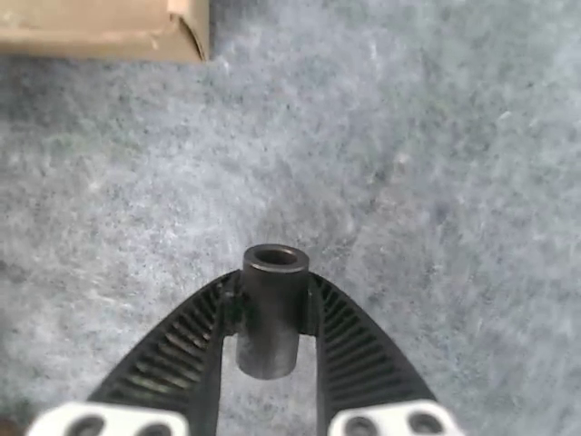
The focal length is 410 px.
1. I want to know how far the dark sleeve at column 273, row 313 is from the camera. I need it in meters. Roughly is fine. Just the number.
0.11
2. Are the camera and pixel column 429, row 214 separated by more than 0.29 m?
no
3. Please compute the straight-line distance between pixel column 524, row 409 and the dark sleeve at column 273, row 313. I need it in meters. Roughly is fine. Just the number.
0.11
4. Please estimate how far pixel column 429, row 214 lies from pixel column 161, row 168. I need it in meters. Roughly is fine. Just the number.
0.09
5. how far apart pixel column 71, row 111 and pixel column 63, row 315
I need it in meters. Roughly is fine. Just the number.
0.07
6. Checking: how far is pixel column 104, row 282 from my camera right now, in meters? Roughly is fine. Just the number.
0.14
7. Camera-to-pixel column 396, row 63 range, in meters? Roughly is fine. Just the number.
0.13
